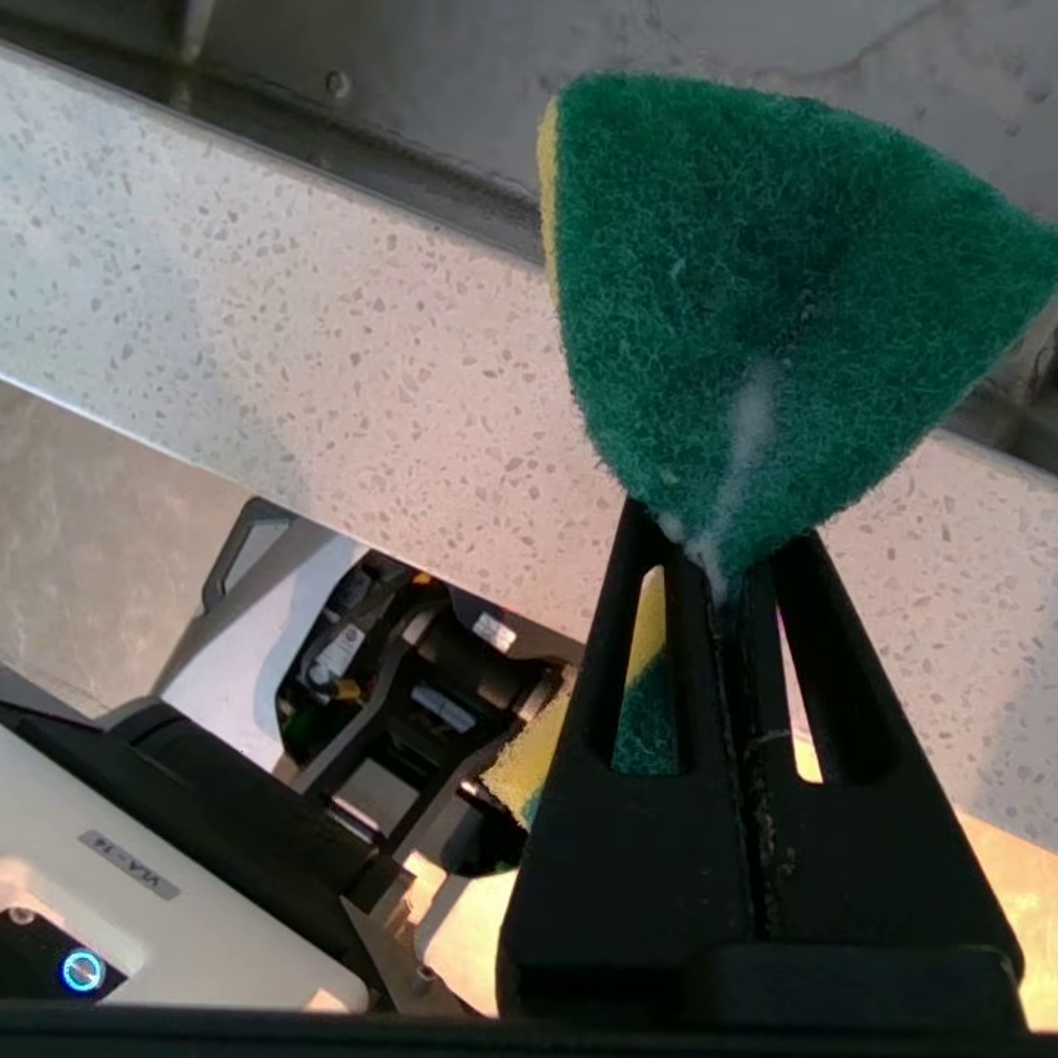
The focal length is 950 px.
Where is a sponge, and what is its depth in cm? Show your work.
Location: (772, 300)
Edges: (599, 74), (917, 445)
Apparent size = √((917 - 599)² + (445 - 74)²) = 489 px
Actual size ≈ 5.1 cm
Depth = focal length × actual size / apparent size = 950 × 5.1 / 489 = 9.9 cm
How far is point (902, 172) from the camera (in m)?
0.098
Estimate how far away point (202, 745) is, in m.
0.484
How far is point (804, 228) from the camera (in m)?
0.099
